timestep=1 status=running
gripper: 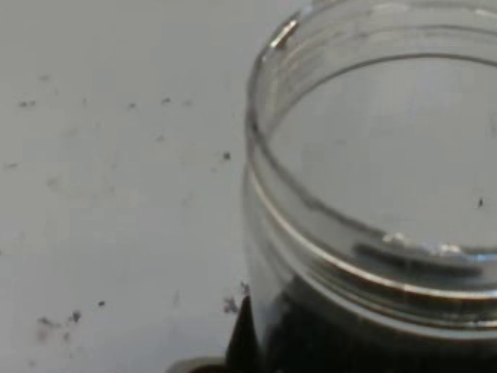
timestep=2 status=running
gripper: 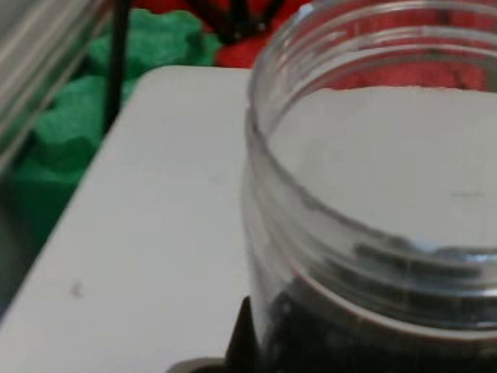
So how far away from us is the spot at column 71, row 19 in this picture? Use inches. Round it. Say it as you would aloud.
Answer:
Thirty-eight inches
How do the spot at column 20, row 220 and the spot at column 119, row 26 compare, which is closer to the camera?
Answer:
The spot at column 119, row 26
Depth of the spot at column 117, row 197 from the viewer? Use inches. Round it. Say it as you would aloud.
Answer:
Twenty-seven inches
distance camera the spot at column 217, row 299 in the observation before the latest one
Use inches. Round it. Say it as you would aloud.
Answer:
Fourteen inches
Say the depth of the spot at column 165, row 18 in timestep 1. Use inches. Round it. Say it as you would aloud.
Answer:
Twenty inches
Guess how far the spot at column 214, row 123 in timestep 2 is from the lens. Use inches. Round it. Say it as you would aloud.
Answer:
Twenty-nine inches
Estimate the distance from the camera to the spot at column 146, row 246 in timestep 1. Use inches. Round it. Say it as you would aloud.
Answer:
Fifteen inches
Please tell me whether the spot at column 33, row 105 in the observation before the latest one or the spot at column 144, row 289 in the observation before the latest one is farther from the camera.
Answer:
The spot at column 33, row 105 in the observation before the latest one
